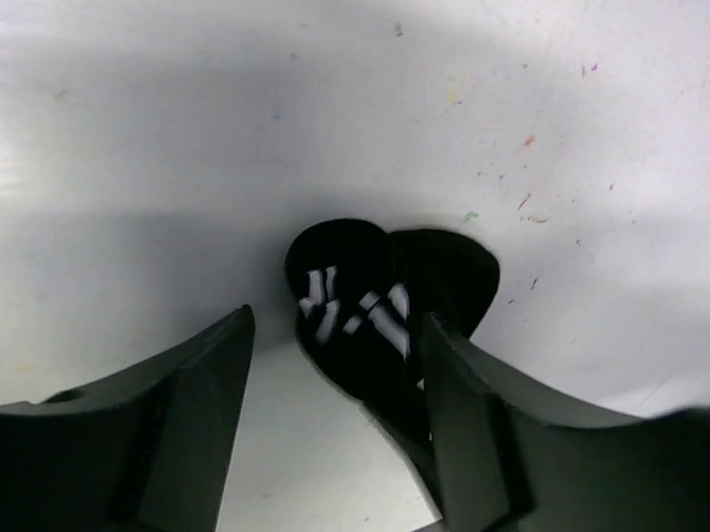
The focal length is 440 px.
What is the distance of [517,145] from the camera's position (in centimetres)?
17.8

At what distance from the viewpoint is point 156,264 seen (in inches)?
5.14

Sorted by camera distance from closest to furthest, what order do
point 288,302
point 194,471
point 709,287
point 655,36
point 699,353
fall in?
point 194,471
point 288,302
point 655,36
point 709,287
point 699,353

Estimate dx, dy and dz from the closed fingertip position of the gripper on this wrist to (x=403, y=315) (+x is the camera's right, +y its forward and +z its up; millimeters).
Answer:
(24, 8, 1)

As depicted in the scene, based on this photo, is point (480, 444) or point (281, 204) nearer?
point (480, 444)

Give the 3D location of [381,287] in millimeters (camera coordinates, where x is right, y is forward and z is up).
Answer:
(10, 154, -7)

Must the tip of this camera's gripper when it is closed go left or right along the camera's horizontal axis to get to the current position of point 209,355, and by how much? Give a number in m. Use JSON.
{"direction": "left", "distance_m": 0.029}

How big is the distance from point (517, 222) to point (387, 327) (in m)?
0.088

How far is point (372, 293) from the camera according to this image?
153mm

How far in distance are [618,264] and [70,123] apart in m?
0.275

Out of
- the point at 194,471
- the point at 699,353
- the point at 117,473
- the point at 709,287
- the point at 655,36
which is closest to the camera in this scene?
the point at 117,473

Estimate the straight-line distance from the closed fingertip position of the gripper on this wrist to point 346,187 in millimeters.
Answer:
46

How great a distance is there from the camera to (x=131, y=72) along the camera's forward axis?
10.7cm

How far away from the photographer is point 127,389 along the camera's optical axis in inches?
3.12

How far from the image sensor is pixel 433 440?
125 mm

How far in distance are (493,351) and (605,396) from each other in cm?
16.3

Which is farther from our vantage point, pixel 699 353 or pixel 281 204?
pixel 699 353

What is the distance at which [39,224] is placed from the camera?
0.112 meters

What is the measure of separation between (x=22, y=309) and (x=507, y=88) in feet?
0.575

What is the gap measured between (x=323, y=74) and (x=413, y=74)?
0.106 ft

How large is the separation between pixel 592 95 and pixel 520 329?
12.1cm

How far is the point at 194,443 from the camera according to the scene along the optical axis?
0.097 meters

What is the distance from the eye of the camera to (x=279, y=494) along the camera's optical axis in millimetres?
203

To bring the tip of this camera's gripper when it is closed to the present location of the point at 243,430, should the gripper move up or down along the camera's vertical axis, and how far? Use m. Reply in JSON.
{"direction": "down", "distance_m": 0.048}

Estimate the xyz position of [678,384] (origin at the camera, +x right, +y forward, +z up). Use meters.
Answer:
(0.302, 0.399, -0.107)

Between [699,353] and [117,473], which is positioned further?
[699,353]

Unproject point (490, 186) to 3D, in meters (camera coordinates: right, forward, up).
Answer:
(0.057, 0.181, 0.034)
